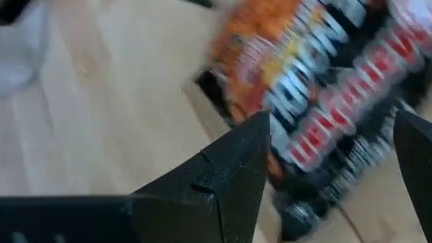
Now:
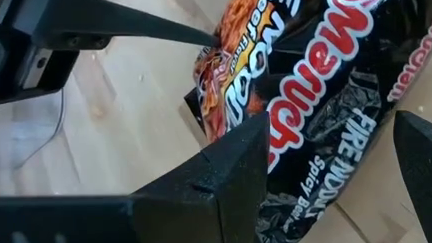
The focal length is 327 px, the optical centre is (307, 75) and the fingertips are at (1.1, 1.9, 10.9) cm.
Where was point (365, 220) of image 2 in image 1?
[361, 221]
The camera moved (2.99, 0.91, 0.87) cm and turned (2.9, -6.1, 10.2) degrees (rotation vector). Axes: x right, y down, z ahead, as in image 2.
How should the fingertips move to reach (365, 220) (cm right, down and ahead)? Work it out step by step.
In image 1: (361, 221)
Lens distortion: small
Without the rotation = (361, 221) rotated by (-2.9, 6.1, -10.2) degrees = (427, 230)
Shift in x = 427 − 365 = 62 px
Pixels from centre = 427 − 307 = 120 px
Depth = (focal length × move right − pixels from centre × move ahead) / shift = (327 × 2.99 − 120 × 0.87) / 62 = (977.73 − 104.4) / 62 = 873.33 / 62 = 14.1 cm
Right of the camera = (x − centre x) × depth / focal length = (365 − 307) × 14.1 / 327 = 2.5 cm
Down from the camera = (y − centre y) × depth / focal length = (220 − 75) × 14.1 / 327 = 6.3 cm
Offset = (right, down, depth) − fingertips = (2.5, 6.3, 14.1) − (1.1, 1.9, 10.9) = (1.4, 4.4, 3.2) cm
Is that point where the fingertips would close? no
